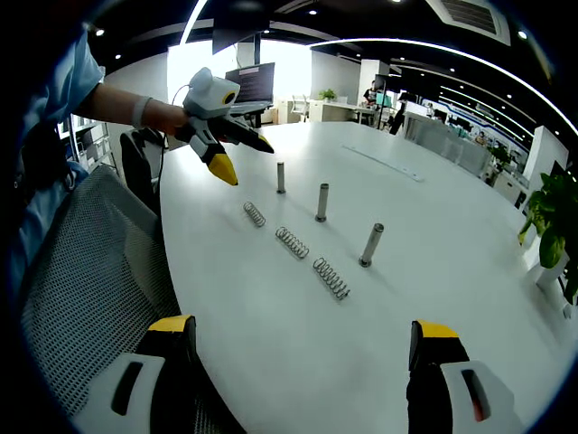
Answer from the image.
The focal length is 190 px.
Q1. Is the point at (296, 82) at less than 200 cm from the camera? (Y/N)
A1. N

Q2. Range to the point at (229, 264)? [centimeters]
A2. 21.6

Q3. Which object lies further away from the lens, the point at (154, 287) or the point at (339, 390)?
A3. point at (154, 287)

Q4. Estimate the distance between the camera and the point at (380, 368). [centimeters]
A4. 12.8

